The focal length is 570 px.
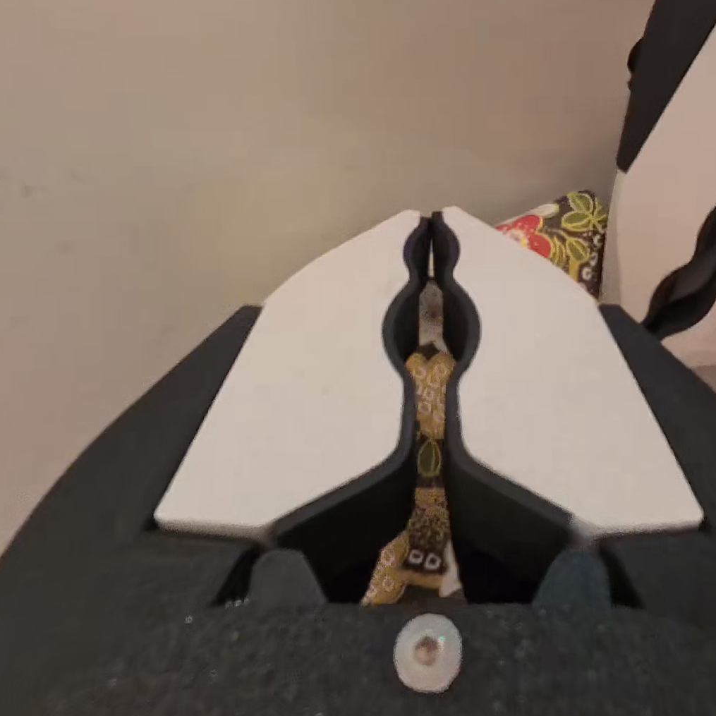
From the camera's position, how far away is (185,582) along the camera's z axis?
2.59 inches

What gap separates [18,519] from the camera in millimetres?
179

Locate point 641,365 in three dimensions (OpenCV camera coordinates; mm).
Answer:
(42, 0, 80)

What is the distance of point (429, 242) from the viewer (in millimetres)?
124

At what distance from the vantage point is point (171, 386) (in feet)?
0.283

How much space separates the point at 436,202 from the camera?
0.172 meters

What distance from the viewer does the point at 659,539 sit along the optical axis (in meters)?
0.062

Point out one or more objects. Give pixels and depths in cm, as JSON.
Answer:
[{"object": "table", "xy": [54, 20], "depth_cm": 18.9}, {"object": "paper", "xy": [567, 237], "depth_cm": 15.2}]

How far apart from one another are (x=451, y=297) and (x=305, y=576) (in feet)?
0.170

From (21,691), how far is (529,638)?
45 mm

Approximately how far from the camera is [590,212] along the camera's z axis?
0.154 metres

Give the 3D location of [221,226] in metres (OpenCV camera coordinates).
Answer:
(-0.041, -0.043, 0.179)

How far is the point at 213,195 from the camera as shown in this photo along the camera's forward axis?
0.591 ft
